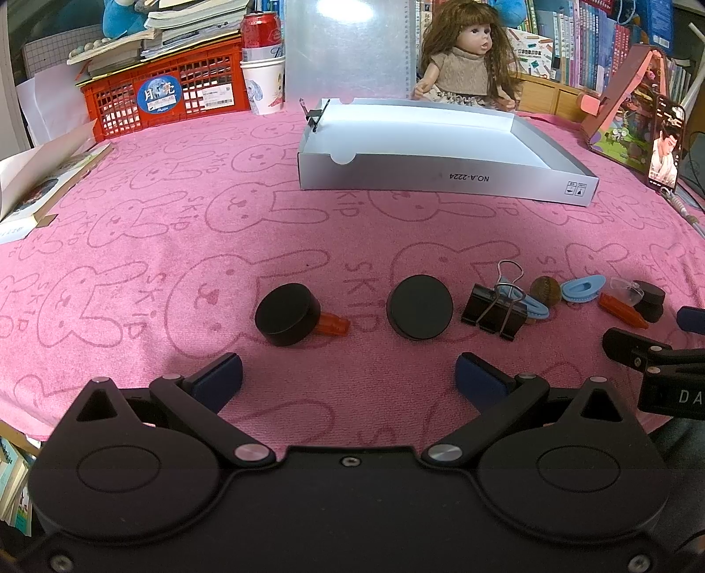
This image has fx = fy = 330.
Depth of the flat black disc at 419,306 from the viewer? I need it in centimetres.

~16.1 centimetres

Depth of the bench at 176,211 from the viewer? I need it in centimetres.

~26.2 centimetres

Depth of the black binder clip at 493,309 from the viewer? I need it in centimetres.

~15.9 centimetres

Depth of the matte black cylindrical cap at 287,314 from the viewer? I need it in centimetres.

~16.1 centimetres

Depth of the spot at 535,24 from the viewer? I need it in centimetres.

~47.1 centimetres

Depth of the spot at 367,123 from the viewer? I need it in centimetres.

~41.6 centimetres

